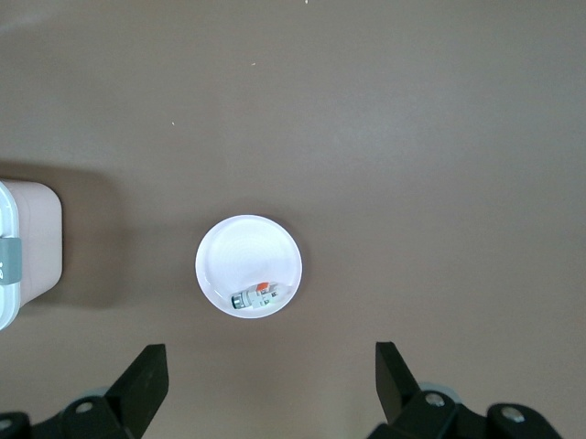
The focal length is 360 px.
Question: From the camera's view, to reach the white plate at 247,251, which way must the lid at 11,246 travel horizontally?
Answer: right

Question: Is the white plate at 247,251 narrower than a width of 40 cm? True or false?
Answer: True

